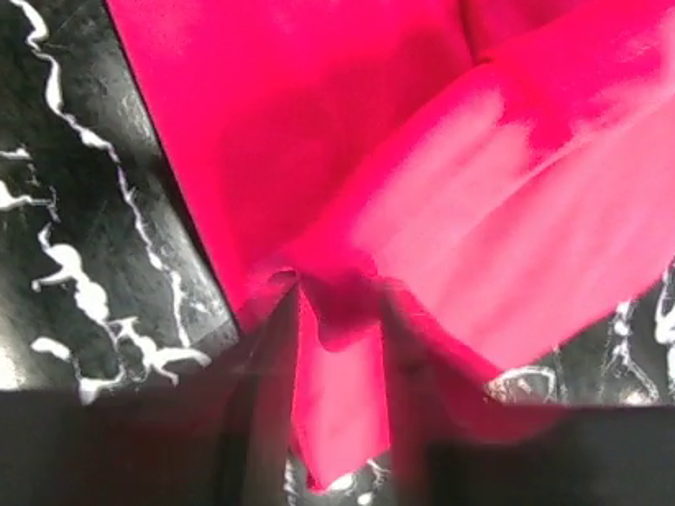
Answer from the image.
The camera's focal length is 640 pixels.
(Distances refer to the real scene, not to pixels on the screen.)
**Question:** Based on this photo, what's the distance between the spot at (169, 367) and the spot at (440, 242)? Don't use digits.
**Answer:** Eleven centimetres.

**Question:** Looking at this photo, would you say the spot at (220, 53) is nearer to the camera than the spot at (572, 317)?
**Answer:** Yep.

**Question:** Is the gap between the camera and the spot at (243, 380) smaller than 16 centimetres?
**Answer:** Yep.

